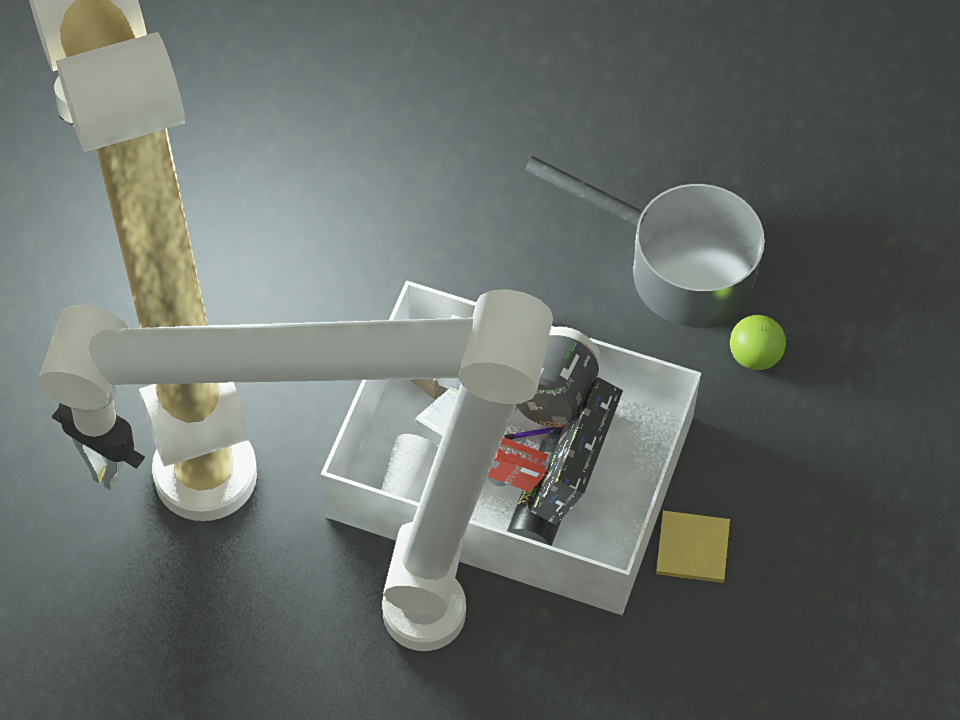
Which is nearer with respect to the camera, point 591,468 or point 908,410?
point 591,468

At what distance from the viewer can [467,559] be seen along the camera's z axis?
2.970 metres

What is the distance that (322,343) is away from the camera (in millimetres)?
2393

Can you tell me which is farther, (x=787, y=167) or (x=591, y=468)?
(x=787, y=167)

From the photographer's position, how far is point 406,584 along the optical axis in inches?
109.43

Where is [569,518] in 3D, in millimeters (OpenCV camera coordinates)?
(115, 203, 3013)

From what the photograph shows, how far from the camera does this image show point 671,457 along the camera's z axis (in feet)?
9.631

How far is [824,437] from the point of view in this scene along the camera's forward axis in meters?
3.080

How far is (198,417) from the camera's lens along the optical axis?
284.2 centimetres

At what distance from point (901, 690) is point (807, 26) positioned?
1033 millimetres

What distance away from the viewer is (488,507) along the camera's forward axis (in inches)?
118.86

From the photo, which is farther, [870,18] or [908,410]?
[870,18]

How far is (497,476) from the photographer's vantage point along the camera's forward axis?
295.1 centimetres

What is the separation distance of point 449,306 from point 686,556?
446mm

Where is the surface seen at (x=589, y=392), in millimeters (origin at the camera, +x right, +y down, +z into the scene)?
(138, 41, 2957)

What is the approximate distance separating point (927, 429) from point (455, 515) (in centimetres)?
77.4

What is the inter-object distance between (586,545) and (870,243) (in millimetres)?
612

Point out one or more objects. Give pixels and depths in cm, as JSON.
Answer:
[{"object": "pot", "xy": [683, 247], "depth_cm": 322.1}, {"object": "tile", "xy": [693, 546], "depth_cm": 298.8}]
